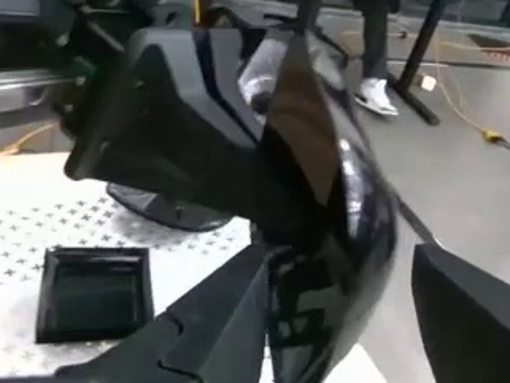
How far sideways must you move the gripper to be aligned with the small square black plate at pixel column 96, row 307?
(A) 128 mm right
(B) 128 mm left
B
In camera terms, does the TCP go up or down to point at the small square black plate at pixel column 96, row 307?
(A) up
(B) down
B
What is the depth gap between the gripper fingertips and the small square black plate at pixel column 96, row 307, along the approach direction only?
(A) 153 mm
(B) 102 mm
A
